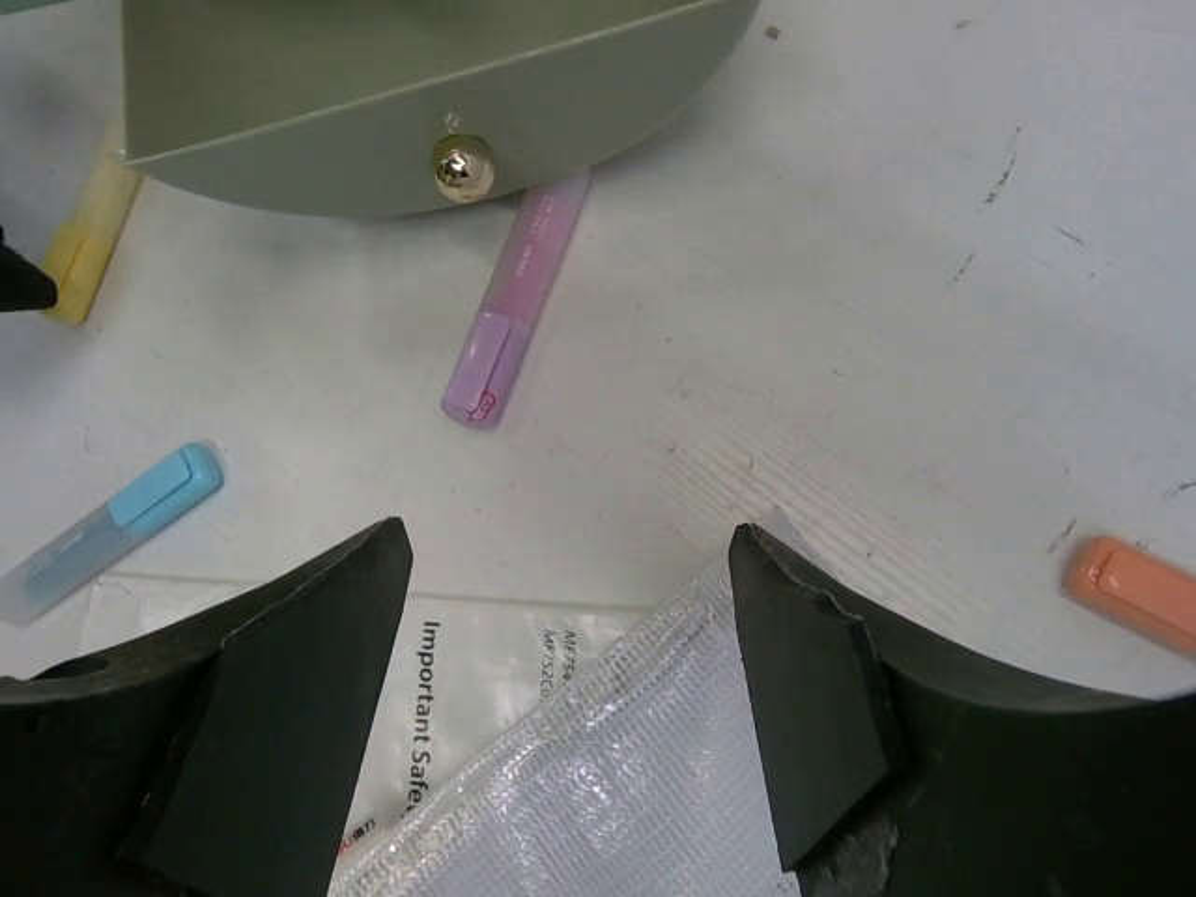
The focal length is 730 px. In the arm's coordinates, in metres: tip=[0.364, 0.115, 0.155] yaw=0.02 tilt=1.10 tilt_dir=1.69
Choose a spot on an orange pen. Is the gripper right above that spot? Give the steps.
Orange pen: pixel (1131, 589)
Going straight down, the gripper lands at: (648, 574)
Offset right in the picture ≈ 0.159 m
Offset up in the picture ≈ -0.006 m
Picture right, in the arm's axes = (cos(yaw), sin(yaw)) = (cos(0.02), sin(0.02)) = (1.000, 0.020)
Picture up, in the arm's axes = (-sin(yaw), cos(yaw)) = (-0.020, 1.000)
Move = offset right * picture right + offset up * picture up = 0.159 * (1.000, 0.020) + (-0.006) * (-0.020, 1.000) = (0.159, -0.003) m
New position = tip + move = (0.364, 0.115) + (0.159, -0.003) = (0.523, 0.112) m
Length of the move = sqrt(0.159^2 + (-0.003)^2) = 0.159 m
Lined up (within 0.02 m)? 0.159 >= 0.02, so no
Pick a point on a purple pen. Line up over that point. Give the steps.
Purple pen: pixel (514, 299)
Going straight down, the gripper lands at: (648, 574)
Offset right in the picture ≈ -0.050 m
Offset up in the picture ≈ 0.107 m
Picture right, in the arm's axes = (cos(yaw), sin(yaw)) = (cos(0.02), sin(0.02)) = (1.000, 0.020)
Picture up, in the arm's axes = (-sin(yaw), cos(yaw)) = (-0.020, 1.000)
Move = offset right * picture right + offset up * picture up = -0.050 * (1.000, 0.020) + 0.107 * (-0.020, 1.000) = (-0.052, 0.106) m
New position = tip + move = (0.364, 0.115) + (-0.052, 0.106) = (0.312, 0.221) m
Length of the move = sqrt((-0.052)^2 + 0.106^2) = 0.118 m
Lined up before moving (within 0.02 m)? 0.118 >= 0.02, so no
